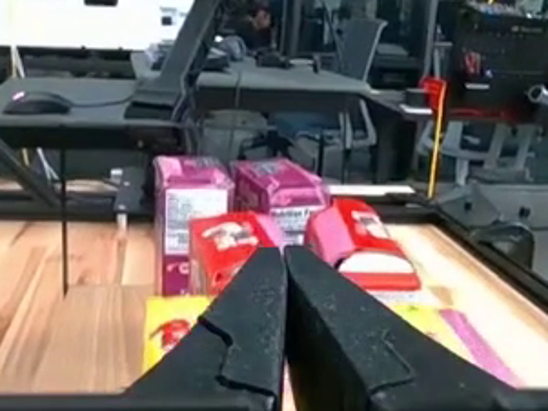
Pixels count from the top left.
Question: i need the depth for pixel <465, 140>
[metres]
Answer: 3.68

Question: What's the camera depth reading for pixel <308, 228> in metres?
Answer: 0.30

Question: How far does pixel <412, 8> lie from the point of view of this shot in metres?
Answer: 3.75

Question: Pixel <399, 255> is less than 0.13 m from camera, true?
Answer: no

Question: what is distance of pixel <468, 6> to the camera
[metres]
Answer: 2.37

